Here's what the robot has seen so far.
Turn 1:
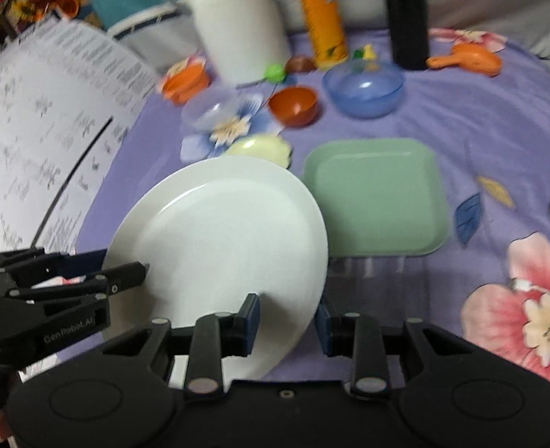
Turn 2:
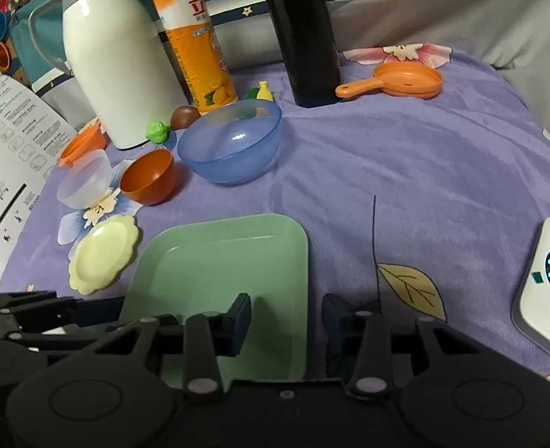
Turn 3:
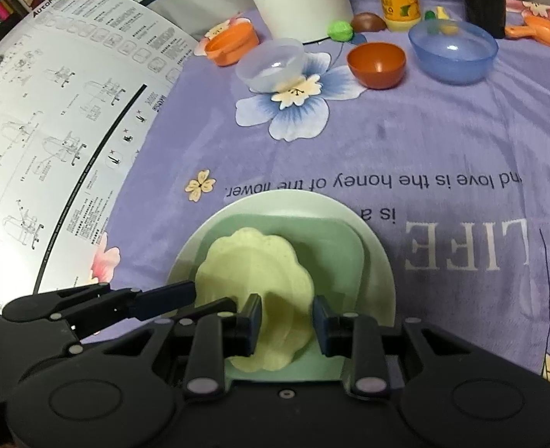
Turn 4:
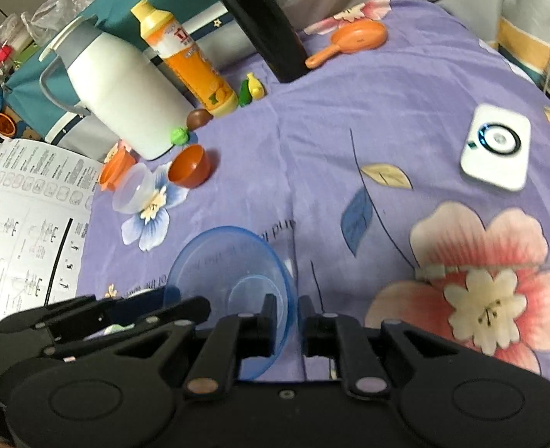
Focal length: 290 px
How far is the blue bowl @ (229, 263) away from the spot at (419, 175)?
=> Estimated: 0.179 meters.
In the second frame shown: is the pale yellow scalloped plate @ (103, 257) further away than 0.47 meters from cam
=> no
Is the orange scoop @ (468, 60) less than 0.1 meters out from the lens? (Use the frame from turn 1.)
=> no
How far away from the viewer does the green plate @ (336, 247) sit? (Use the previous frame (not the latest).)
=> 0.199 meters or so.
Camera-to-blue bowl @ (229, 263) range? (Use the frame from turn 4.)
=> Roughly 0.183 meters.
